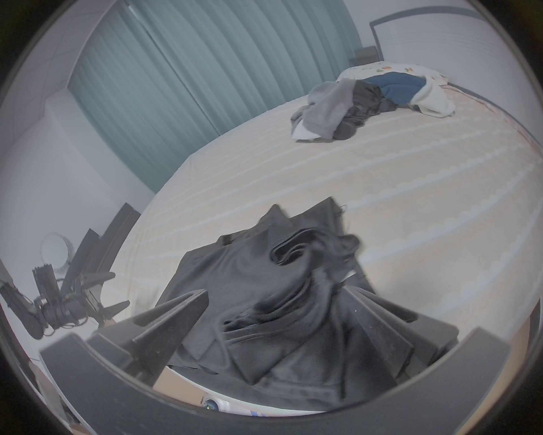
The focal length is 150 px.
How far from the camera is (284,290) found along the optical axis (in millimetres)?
137

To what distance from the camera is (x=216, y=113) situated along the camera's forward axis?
4.149ft

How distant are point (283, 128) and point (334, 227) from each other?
499 millimetres

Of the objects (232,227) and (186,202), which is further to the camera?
(186,202)

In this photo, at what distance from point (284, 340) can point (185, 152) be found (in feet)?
6.676

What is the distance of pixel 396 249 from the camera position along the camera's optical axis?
126 mm

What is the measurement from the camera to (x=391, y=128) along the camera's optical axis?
0.804ft

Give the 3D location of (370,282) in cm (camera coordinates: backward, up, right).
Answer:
(-12.2, -6.4, 9.9)

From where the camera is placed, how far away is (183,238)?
0.332 m

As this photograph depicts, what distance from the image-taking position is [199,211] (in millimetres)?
377

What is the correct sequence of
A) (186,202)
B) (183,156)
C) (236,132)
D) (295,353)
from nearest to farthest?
1. (295,353)
2. (186,202)
3. (236,132)
4. (183,156)

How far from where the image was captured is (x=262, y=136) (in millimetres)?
562

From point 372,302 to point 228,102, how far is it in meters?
1.698

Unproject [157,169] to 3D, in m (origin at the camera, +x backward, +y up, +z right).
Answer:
(-1.733, 0.693, -1.627)

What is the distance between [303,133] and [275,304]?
0.371m

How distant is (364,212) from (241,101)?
1566 mm

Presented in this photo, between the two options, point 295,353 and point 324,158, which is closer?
point 295,353

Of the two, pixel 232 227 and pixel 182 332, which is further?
pixel 232 227

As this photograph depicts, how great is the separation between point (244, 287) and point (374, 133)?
0.393 meters

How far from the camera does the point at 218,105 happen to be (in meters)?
1.205

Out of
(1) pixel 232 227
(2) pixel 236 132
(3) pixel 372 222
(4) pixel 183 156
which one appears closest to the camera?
(3) pixel 372 222

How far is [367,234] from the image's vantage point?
0.153 m

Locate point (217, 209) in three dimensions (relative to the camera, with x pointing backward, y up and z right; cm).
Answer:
(-34.0, 2.1, -12.9)
